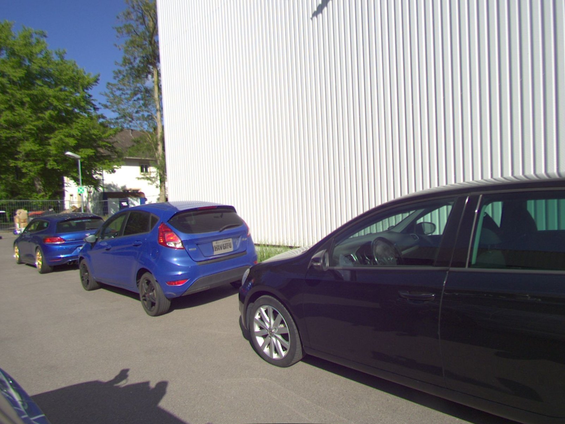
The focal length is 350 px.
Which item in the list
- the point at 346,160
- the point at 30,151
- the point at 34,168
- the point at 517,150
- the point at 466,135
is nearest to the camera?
the point at 517,150

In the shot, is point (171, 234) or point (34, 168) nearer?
point (171, 234)

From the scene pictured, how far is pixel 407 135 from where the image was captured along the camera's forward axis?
22.4 ft

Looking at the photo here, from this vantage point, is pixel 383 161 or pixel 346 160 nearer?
pixel 383 161

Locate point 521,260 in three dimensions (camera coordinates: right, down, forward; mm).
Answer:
(1937, 382, 2826)

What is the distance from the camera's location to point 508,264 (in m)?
2.83

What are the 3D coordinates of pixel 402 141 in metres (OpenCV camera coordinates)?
(2.36, -1.34, 6.86)

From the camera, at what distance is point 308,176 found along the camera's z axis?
8.62 meters

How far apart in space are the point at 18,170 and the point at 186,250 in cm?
2813

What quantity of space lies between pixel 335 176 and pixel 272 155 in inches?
84.5

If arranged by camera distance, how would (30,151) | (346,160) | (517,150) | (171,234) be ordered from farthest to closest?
1. (30,151)
2. (346,160)
3. (517,150)
4. (171,234)

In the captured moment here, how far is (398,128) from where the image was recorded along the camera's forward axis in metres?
6.93

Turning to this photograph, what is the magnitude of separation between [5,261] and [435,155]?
1282cm

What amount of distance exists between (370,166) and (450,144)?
164 cm

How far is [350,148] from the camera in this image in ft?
25.4

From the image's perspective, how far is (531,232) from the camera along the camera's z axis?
2898mm

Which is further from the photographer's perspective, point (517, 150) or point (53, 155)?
point (53, 155)

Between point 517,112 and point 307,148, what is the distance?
4388mm

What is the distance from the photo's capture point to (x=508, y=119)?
18.4 feet

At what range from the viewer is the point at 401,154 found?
6.94 metres

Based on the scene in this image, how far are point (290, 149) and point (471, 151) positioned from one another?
14.2 ft

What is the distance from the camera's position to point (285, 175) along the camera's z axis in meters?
9.17

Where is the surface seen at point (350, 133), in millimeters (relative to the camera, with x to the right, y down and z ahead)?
(1494, -1682, 7729)
